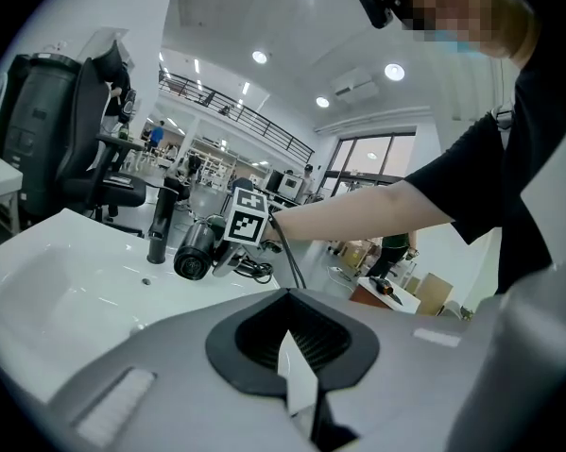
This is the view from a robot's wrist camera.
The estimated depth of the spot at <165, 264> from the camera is 0.29 meters.
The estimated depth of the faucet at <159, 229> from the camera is 0.21 meters.
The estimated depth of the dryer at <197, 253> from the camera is 0.23 meters.
